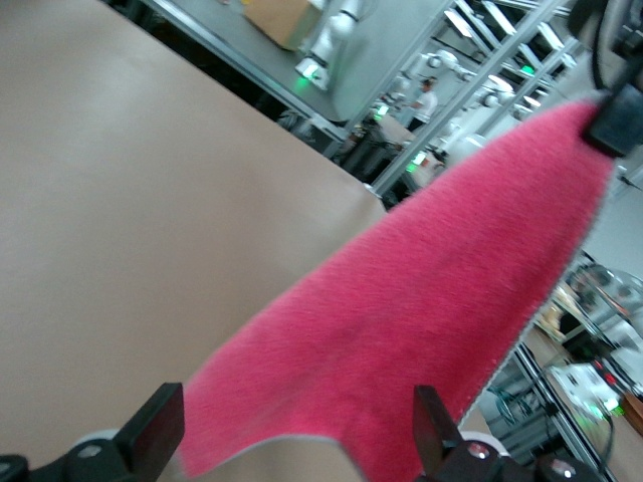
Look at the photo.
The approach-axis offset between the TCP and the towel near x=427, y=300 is 5.3 cm.
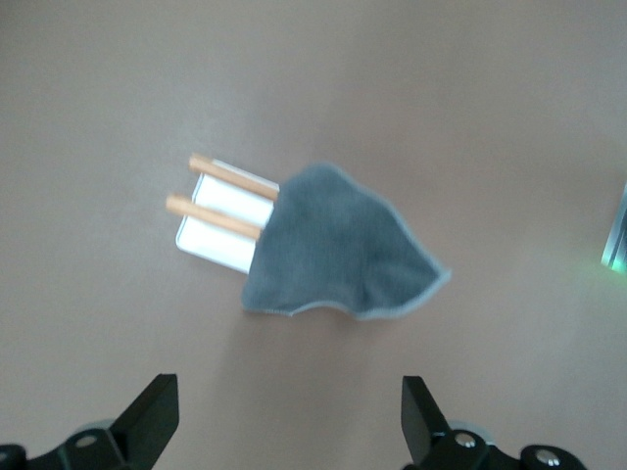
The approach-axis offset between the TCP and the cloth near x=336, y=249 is 26.0 cm.
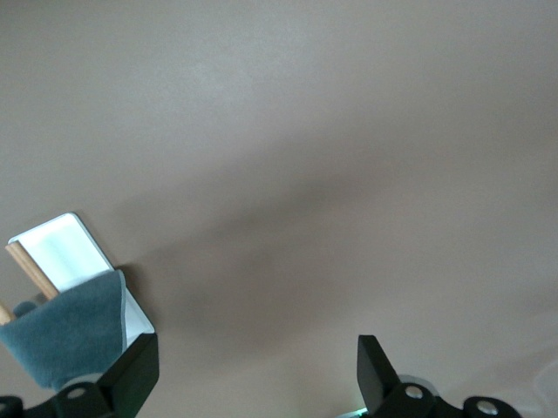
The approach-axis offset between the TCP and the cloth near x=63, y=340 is 23.9 cm.
